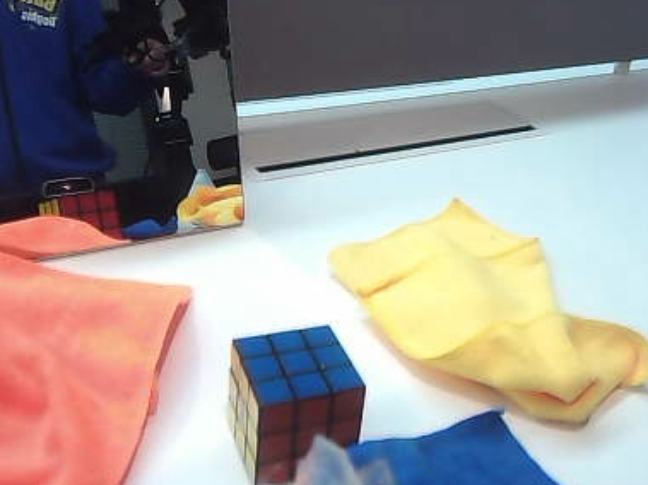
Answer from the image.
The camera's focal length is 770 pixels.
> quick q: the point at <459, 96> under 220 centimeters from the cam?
yep
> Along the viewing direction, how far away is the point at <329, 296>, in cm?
around 56.9 centimeters
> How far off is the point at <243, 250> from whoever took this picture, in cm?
around 61.5 centimeters
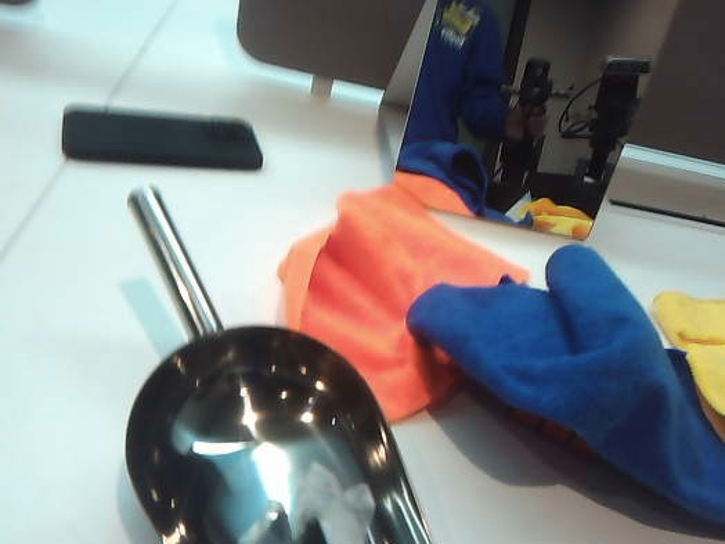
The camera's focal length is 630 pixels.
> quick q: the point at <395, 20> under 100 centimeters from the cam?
yep
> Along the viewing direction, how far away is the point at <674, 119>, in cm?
around 76.3 centimeters
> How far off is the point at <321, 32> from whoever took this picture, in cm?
around 68.0 centimeters
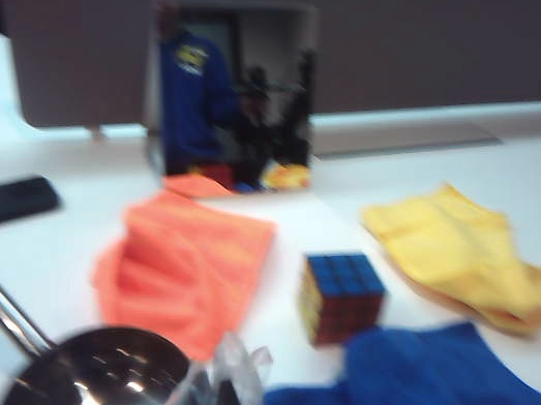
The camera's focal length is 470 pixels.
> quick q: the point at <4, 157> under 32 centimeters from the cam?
nope
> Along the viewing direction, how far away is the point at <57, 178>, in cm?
around 60.2 centimeters
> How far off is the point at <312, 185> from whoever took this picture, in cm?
around 64.9 centimeters
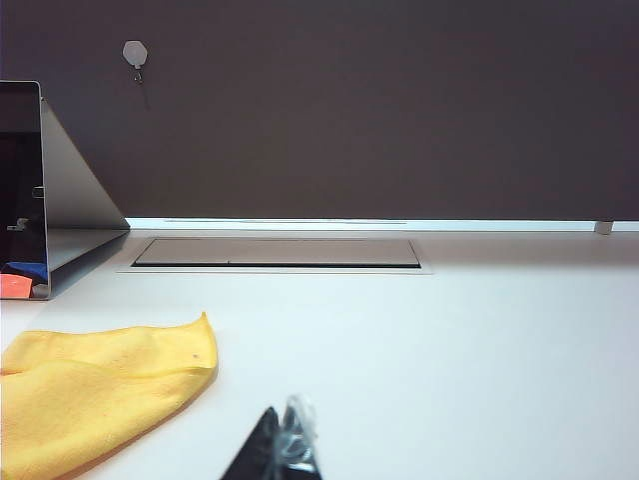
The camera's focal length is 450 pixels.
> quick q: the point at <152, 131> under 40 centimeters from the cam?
nope
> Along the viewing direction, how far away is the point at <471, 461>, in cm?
around 30.4 centimeters
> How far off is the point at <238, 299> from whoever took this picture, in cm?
around 50.5 centimeters
